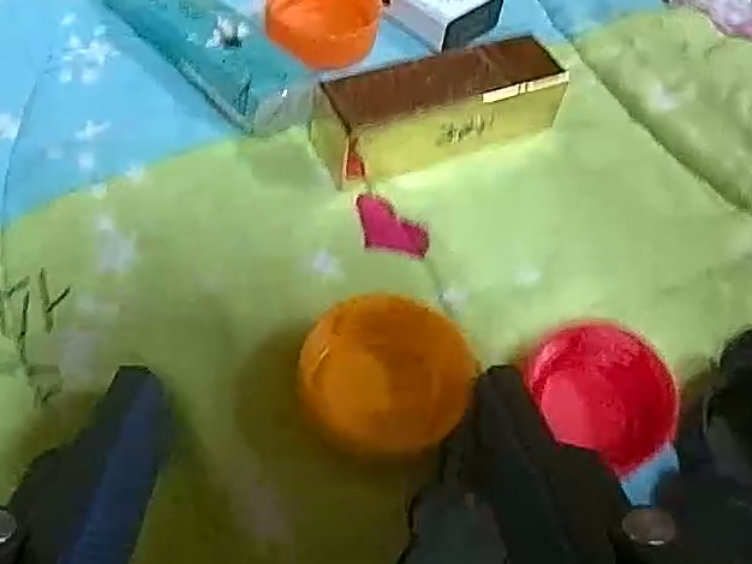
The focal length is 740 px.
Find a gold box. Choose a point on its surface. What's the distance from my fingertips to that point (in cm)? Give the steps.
Where the fingertips would meet: at (321, 383), depth: about 13.1 cm
Gold box: at (380, 124), depth: about 15.5 cm
Forward = object depth - fingertip depth = 15.5 - 13.1 = 2.4 cm
Right of the fingertips: about 1.2 cm
Down from the fingertips: about -4.9 cm
Distance = sqrt(forward^2 + right^2 + down^2) = sqrt(2.4^2 + 1.2^2 + (-4.9)^2) = 5.6 cm
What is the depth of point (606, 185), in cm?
17.0
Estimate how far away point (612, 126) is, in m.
0.185
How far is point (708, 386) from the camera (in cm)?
13.2
